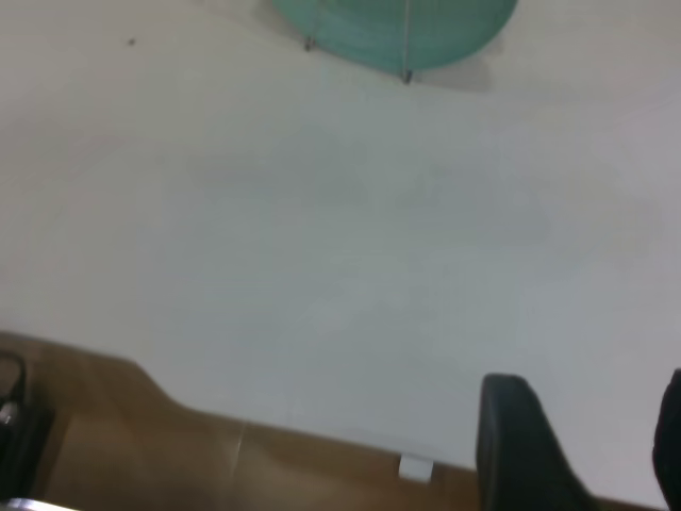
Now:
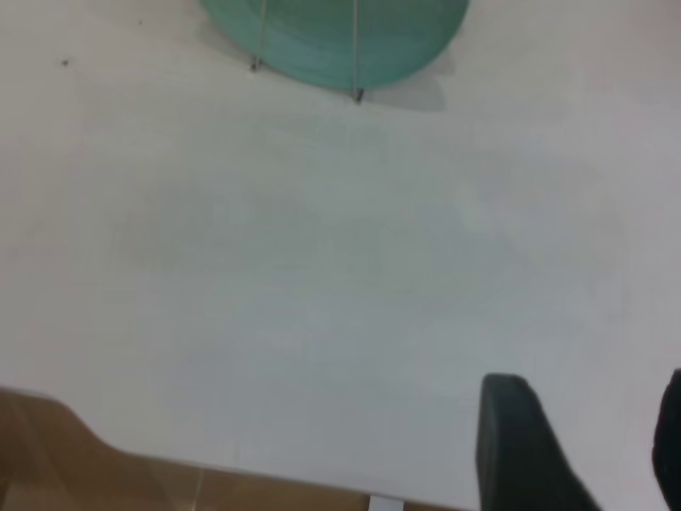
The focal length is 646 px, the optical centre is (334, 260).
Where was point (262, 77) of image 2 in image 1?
[315, 56]
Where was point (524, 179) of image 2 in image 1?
[565, 164]
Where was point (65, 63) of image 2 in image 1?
[131, 42]
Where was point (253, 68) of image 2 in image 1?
[307, 48]
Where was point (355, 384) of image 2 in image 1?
[393, 356]
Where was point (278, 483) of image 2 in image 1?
[321, 441]
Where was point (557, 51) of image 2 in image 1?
[607, 32]
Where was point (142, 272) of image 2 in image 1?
[202, 245]
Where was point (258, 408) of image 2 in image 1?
[304, 373]
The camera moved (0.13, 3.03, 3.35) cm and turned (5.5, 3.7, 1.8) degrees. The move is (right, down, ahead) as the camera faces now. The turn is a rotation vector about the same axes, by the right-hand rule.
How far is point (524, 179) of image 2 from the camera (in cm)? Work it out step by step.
In image 1: (565, 164)
Lens distortion: small
Without the rotation = (565, 164) rotated by (-5.5, -3.7, -1.8) degrees = (515, 222)
Disparity in y = 222 - 179 = 43 px
Pixels from centre = 222 - 260 = -38 px
Depth = (focal length * move down - pixels from centre * move ahead) / disparity = (646 * 3.03 - (-38) * 3.35) / 43 = (1957.38 - (-127.3)) / 43 = 2084.68 / 43 = 48.5 cm
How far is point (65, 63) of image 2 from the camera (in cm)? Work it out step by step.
In image 1: (131, 42)
Lens distortion: small
Without the rotation = (131, 42) rotated by (-5.5, -3.7, -1.8) degrees = (85, 112)
Disparity in y = 112 - 63 = 49 px
Pixels from centre = 112 - 260 = -148 px
Depth = (focal length * move down - pixels from centre * move ahead) / disparity = (646 * 3.03 - (-148) * 3.35) / 49 = (1957.38 - (-495.8)) / 49 = 2453.18 / 49 = 50.1 cm
